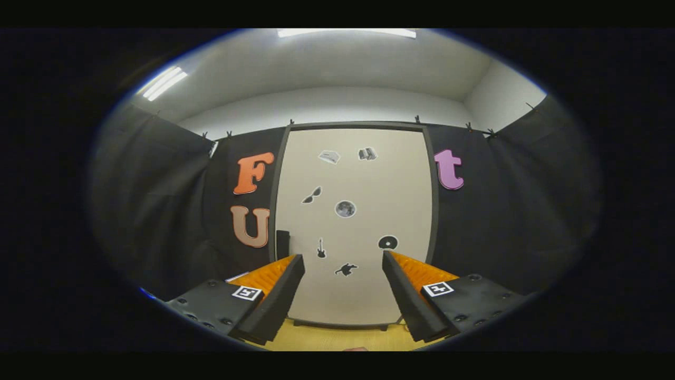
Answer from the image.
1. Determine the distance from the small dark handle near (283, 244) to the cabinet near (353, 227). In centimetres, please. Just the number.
16.4
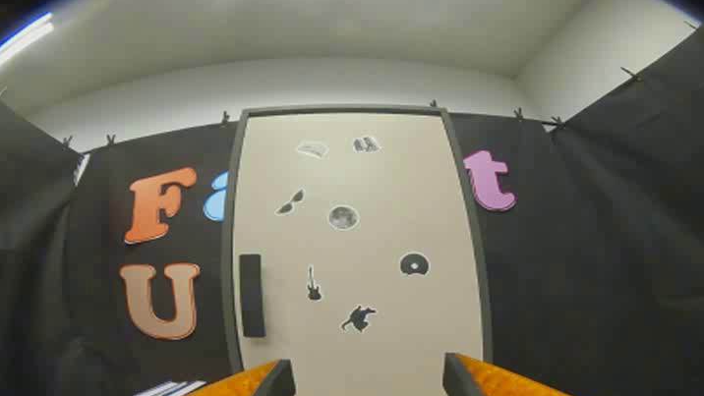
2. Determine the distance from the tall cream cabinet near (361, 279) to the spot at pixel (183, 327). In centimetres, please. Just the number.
69.2
